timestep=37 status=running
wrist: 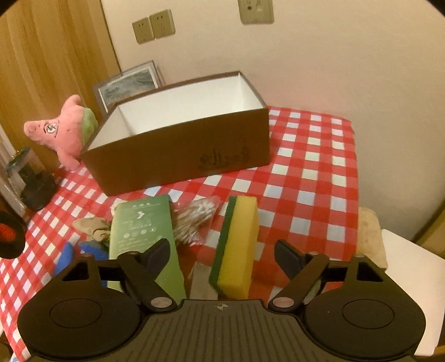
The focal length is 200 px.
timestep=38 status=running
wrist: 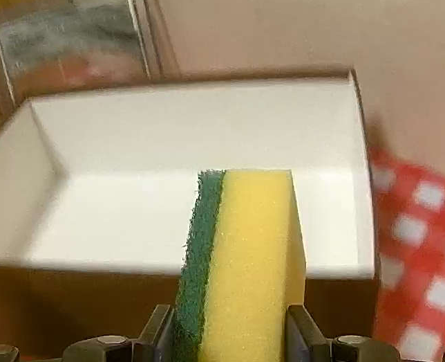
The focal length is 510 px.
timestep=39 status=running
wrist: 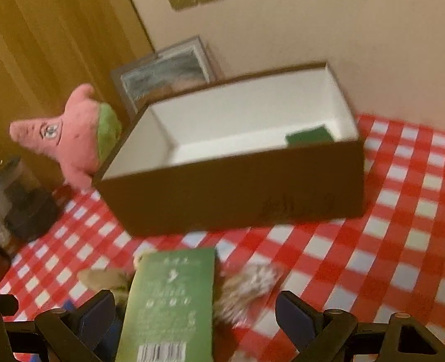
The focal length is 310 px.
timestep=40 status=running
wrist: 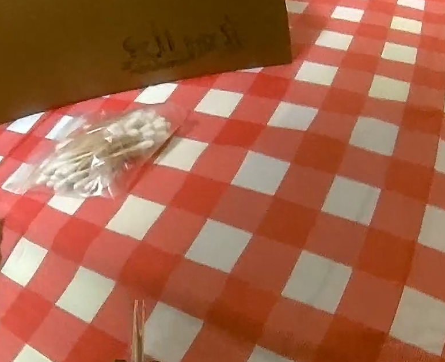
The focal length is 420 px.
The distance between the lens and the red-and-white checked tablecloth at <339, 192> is 23.5 cm.
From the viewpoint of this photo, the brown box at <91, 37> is 29.9 cm away.
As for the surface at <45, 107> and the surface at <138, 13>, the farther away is the surface at <45, 107>.
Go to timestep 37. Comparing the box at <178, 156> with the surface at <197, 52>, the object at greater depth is the surface at <197, 52>.
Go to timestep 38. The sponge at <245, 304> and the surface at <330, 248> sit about 32.9 cm from each other.
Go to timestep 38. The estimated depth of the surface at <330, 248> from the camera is 44.5 cm.
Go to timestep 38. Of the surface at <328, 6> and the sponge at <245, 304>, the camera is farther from the surface at <328, 6>.
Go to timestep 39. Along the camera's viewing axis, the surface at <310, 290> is 30.8 cm out.
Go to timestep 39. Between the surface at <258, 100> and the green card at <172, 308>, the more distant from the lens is the surface at <258, 100>.
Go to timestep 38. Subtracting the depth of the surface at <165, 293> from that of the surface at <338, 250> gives 14.2 cm.
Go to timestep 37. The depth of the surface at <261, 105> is 32.5 cm.
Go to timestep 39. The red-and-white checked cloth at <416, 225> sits 32.2 cm from the camera.
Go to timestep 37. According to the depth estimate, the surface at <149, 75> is 57.4 cm from the camera.
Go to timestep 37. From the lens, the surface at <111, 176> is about 35.5 cm away.
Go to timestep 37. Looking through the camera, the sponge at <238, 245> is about 20.6 cm away.
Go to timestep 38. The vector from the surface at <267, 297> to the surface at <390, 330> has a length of 27.5 cm.
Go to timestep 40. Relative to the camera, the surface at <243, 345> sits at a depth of 18.4 cm.
